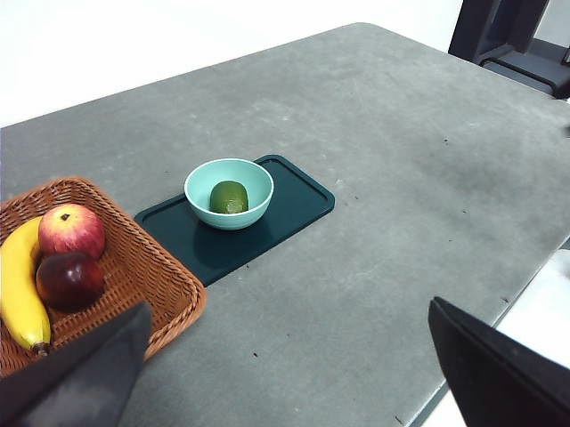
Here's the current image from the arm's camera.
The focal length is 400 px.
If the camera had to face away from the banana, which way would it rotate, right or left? right
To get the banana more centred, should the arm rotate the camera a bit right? no
